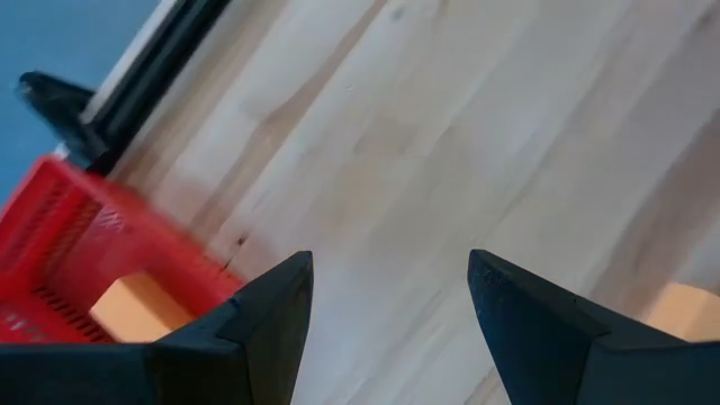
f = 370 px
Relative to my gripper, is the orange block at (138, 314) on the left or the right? left
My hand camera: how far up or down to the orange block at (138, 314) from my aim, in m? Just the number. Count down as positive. +0.092
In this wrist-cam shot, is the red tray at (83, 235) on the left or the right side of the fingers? left
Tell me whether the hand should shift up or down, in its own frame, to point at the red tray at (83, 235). down
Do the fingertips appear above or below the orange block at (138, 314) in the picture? above
